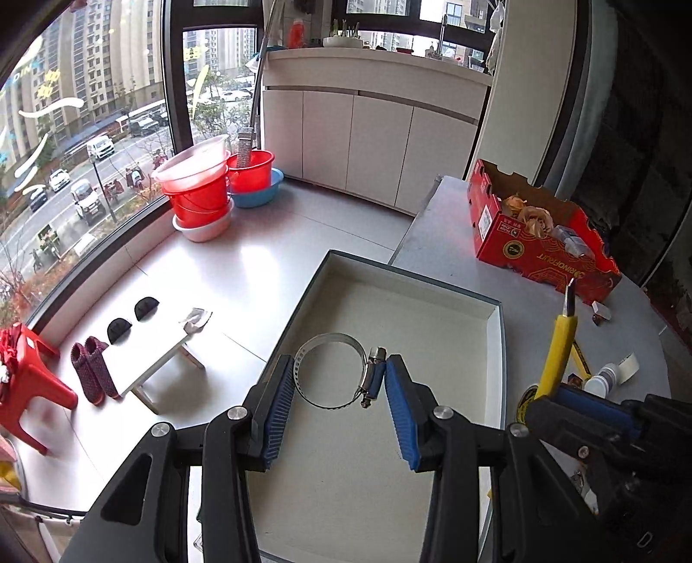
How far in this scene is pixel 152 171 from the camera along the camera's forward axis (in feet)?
3.31

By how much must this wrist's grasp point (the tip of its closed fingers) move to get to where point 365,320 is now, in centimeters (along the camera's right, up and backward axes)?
(2.7, 0.9, -14.4)

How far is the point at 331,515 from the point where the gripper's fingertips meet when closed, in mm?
135

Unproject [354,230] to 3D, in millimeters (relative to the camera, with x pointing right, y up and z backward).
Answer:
(75, 319, -1277)

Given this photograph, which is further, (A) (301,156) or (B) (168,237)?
(A) (301,156)

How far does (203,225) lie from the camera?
3.592 feet

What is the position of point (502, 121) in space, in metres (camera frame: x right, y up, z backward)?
(0.584, 0.623, -0.668)

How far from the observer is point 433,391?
0.23 m

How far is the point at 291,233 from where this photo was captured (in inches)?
48.75

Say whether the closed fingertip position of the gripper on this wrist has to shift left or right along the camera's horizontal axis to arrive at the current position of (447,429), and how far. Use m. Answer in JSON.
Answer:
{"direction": "right", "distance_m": 0.033}

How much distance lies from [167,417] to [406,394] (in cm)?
86.1

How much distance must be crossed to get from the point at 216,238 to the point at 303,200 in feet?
1.75

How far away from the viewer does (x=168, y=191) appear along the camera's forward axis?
0.90 meters

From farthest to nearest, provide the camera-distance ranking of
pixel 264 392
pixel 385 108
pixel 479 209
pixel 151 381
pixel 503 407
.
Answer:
1. pixel 385 108
2. pixel 151 381
3. pixel 479 209
4. pixel 503 407
5. pixel 264 392

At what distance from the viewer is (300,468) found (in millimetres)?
176

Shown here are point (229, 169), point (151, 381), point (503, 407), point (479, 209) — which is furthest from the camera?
point (229, 169)

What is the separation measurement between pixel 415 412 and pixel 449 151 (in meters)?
1.20

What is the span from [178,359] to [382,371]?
0.89 metres

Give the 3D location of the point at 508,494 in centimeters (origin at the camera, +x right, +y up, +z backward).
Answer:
(4.5, -5.3, -4.5)

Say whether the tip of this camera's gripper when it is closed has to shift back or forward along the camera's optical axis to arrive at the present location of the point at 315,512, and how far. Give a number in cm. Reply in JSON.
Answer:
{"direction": "forward", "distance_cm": 2.3}

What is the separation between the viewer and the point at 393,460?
18.5 centimetres

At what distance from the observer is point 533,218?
392mm

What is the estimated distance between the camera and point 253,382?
2.507ft

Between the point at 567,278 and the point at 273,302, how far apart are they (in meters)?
0.90

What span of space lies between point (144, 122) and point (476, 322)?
4.953 feet

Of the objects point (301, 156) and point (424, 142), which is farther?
point (301, 156)

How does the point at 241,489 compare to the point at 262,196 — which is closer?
the point at 241,489
